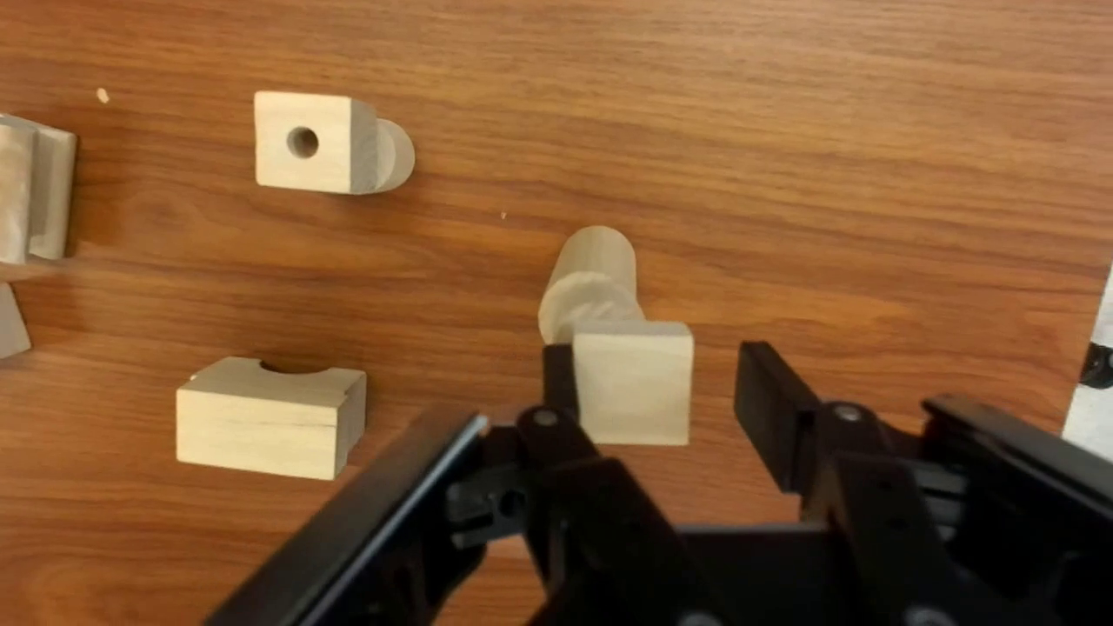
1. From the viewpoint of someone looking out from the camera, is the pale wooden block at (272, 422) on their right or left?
left
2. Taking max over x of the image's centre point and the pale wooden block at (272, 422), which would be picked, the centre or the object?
the centre
